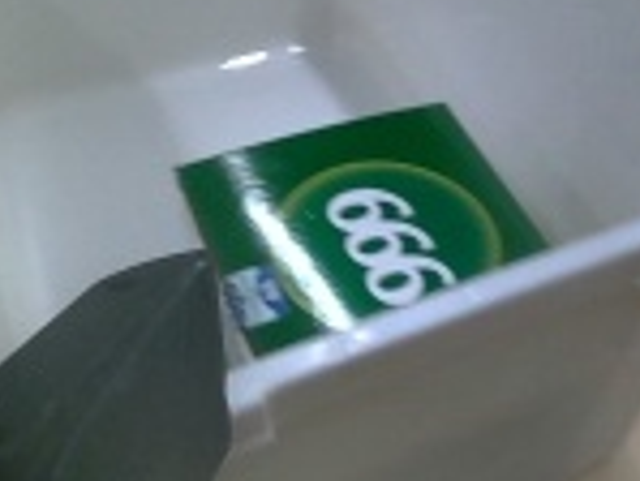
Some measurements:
The bin at (633, 49) has a depth from the camera of 22.1 cm.
The camera's distance to the spot at pixel (354, 229) comes out to 22.2 cm.
Checking the spot at pixel (414, 371) against the spot at pixel (577, 375), the one with less depth is the spot at pixel (414, 371).
The spot at pixel (487, 423) sits 20.1 cm from the camera.
The distance of the bin at (633, 49) from the spot at pixel (354, 229) is about 8.2 cm.
